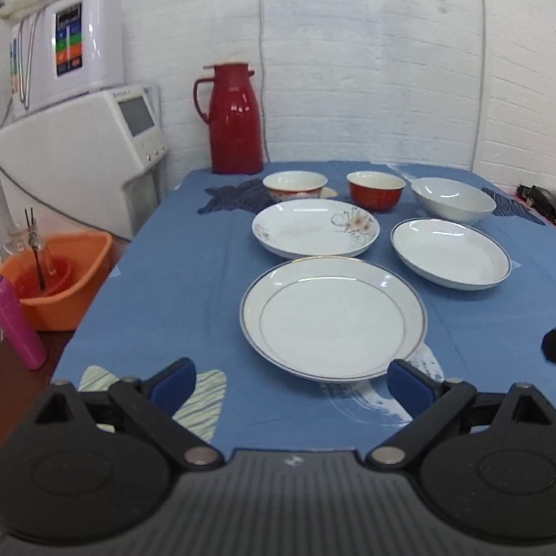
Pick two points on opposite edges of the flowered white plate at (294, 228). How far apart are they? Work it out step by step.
True span ≈ 18.0 cm
Opposite edges: (252, 230), (379, 226)
Span in the image = √((379 - 252)² + (230 - 226)²) = 127 px
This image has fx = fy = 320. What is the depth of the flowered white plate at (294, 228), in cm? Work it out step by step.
Depth = focal length · true span / span in the image = 320 · 18.0 / 127 = 45.4 cm
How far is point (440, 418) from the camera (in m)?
0.07
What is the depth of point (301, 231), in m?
0.48
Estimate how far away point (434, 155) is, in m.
0.87
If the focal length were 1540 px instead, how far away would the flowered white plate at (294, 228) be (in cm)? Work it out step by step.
Depth = focal length · true span / span in the image = 1540 · 18.0 / 127 = 218.3 cm
